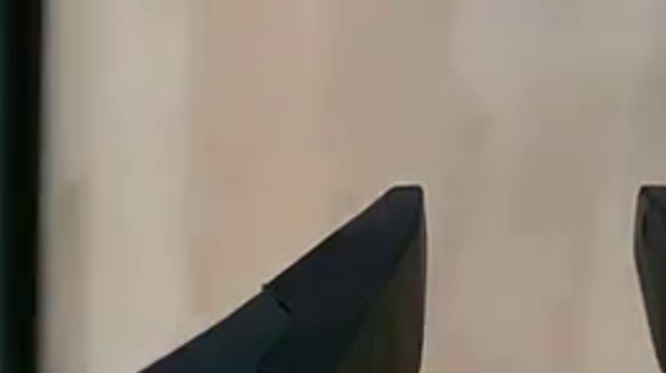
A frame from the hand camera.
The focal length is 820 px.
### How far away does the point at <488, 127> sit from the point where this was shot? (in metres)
Somewhere near 0.237 m.

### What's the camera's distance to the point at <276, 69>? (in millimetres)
268 mm from the camera.

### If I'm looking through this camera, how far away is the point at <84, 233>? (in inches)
About 12.7 in from the camera.

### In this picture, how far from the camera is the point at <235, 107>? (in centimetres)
Roughly 27.9 cm from the viewpoint.

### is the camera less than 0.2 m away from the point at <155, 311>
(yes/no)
No

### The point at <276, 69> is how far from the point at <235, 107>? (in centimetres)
About 2.1 cm.

